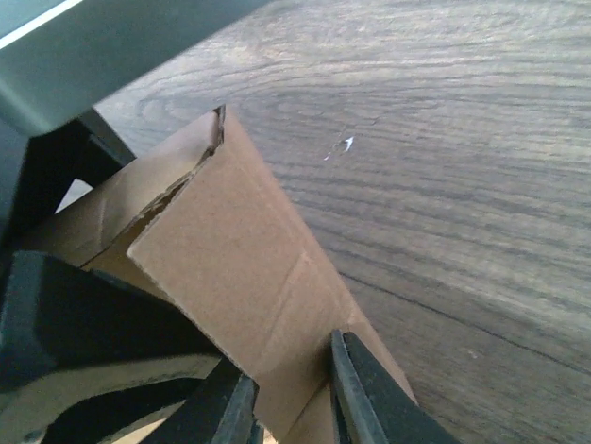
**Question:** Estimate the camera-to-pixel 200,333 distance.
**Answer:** Roughly 3.4 inches

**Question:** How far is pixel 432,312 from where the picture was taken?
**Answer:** Roughly 6.5 inches

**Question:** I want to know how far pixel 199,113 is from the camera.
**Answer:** Roughly 13.7 inches

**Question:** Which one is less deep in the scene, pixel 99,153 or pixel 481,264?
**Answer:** Pixel 99,153

